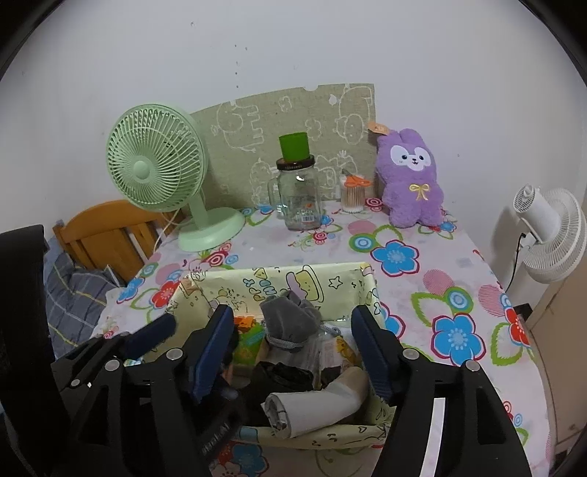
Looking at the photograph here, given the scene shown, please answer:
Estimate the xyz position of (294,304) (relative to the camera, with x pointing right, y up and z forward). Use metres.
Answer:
(0.003, -0.049, 0.203)

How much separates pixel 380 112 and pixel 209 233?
0.468 metres

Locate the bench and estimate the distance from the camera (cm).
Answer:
(459,290), 26.1 cm

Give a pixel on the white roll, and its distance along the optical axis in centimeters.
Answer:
(312, 406), 10.7 centimeters

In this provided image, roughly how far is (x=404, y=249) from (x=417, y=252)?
0.025 metres

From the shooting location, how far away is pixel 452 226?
1.260 feet

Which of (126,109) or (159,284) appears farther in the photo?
(126,109)

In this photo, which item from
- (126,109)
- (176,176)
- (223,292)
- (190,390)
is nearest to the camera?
(190,390)

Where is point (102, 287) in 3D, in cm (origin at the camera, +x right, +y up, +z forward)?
(-78.1, -14.9, 68.2)

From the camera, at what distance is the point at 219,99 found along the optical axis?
42.4 centimetres

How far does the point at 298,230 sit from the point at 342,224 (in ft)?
0.293

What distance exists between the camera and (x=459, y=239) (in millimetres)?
349

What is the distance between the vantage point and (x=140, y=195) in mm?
339

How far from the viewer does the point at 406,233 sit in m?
0.390

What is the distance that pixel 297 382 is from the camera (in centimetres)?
14.0

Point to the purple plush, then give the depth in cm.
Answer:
[411,179], 37.3 cm

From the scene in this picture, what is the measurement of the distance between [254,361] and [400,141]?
47.5 centimetres

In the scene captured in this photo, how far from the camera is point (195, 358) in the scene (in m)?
0.072

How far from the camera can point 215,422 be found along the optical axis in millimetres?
67

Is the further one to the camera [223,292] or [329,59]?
[329,59]

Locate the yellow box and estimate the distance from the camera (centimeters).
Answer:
[323, 273], 21.0 centimeters
